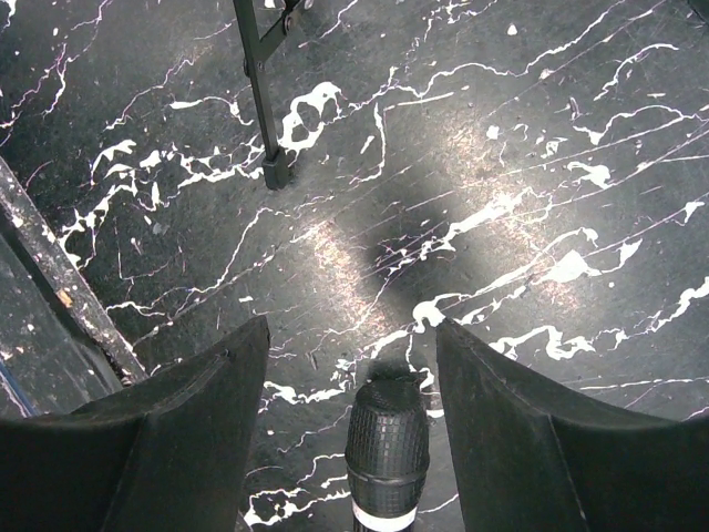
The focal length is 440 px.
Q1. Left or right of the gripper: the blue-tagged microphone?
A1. right

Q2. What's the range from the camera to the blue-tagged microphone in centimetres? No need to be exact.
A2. 21

